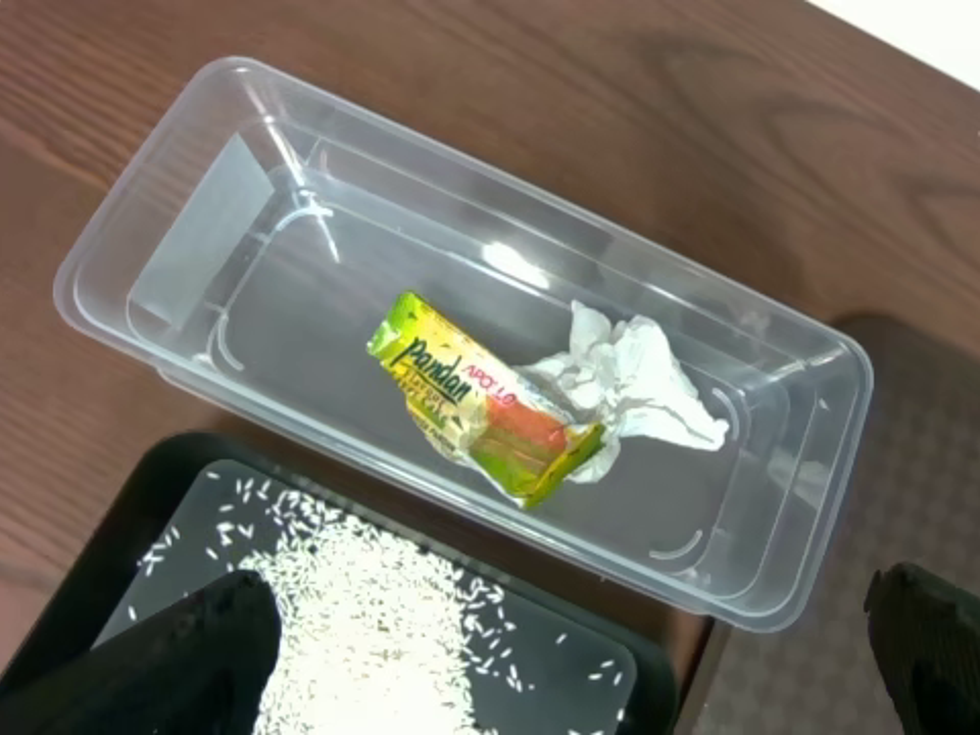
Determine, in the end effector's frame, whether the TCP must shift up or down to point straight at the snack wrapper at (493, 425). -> Move down.
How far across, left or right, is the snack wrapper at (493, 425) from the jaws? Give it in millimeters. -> Probably 38 millimeters to the left.
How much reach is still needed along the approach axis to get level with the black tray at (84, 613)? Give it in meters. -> 0.150 meters more.
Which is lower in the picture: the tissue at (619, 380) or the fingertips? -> The fingertips are lower in the picture.
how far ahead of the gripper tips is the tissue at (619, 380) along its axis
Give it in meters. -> About 0.231 meters, forward only.
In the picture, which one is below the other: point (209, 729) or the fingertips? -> In the picture, point (209, 729) is below the fingertips.
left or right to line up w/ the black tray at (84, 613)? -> Left, no doubt.
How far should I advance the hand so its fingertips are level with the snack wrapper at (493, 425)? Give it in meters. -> That'd be 0.218 meters.
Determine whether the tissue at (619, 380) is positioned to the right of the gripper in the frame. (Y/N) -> Y
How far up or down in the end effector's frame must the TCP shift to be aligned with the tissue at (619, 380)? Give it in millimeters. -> In the tool frame, the vertical correction needed to align with the tissue at (619, 380) is 83 millimeters down.
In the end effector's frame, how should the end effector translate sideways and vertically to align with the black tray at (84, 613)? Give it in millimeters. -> It's 223 millimeters to the left and 162 millimeters down.
